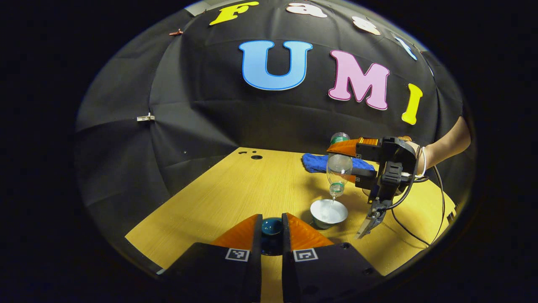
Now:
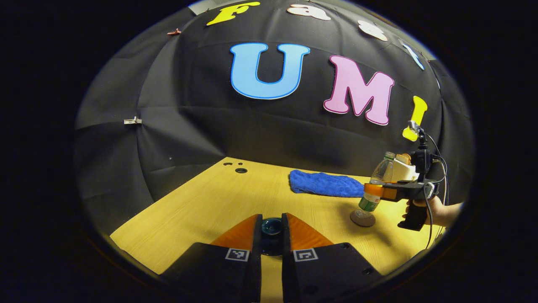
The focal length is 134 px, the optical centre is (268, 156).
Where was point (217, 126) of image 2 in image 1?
[230, 118]
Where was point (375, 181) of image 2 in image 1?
moved
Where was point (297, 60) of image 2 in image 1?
[302, 55]
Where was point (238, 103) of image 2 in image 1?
[250, 95]
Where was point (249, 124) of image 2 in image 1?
[262, 114]
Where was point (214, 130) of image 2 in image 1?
[228, 121]
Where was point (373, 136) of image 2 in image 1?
[374, 120]
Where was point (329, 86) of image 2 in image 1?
[332, 77]
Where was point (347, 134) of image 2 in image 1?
[351, 119]
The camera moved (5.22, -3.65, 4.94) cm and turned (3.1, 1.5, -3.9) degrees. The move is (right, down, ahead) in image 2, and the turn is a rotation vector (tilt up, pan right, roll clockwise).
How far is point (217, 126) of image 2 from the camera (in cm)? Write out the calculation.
In image 1: (230, 118)
Lens distortion: too large to triangulate
Depth ~ 60.3 cm
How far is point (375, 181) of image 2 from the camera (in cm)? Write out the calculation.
In image 1: it moved, so can't triangulate
Depth ~ 26.6 cm
